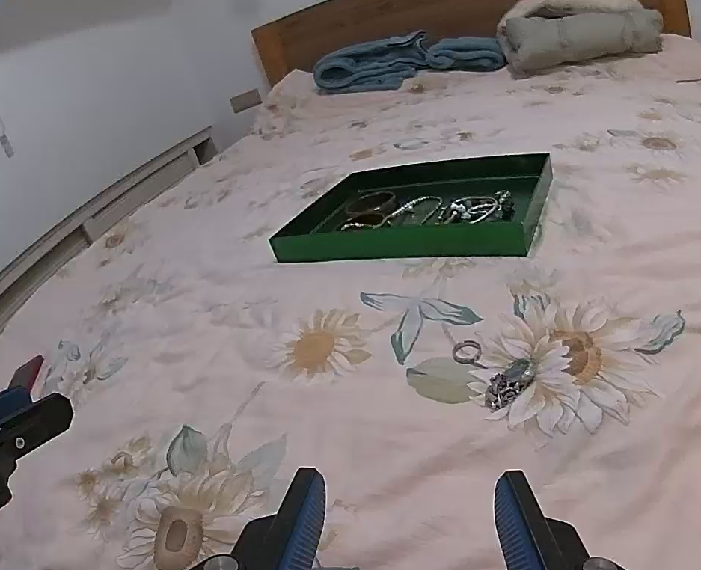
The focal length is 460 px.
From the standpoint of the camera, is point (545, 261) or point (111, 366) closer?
point (545, 261)

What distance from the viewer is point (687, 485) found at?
0.558 feet

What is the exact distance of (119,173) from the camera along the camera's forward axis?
1759 millimetres

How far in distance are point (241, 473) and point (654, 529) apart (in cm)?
25.4

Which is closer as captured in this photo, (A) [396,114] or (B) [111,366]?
(B) [111,366]

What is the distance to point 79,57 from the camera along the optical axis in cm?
153.2

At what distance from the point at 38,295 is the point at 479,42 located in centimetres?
153.1

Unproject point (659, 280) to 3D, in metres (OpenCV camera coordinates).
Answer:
(0.237, -0.012, 0.301)

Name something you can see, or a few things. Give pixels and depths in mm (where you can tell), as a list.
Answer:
- ornament (510, 383): 275 mm
- ring (465, 351)

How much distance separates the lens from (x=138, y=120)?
6.077 ft

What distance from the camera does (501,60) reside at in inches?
55.29

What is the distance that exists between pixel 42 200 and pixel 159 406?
146.1 centimetres

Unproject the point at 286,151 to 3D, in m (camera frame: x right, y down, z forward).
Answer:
(-0.187, -0.381, 1.269)

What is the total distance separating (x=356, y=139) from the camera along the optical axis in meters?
1.086

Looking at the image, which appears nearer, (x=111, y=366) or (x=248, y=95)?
(x=111, y=366)

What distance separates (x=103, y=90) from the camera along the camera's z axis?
166.3cm

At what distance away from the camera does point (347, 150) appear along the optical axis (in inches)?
39.67

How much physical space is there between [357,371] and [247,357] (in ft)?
0.398
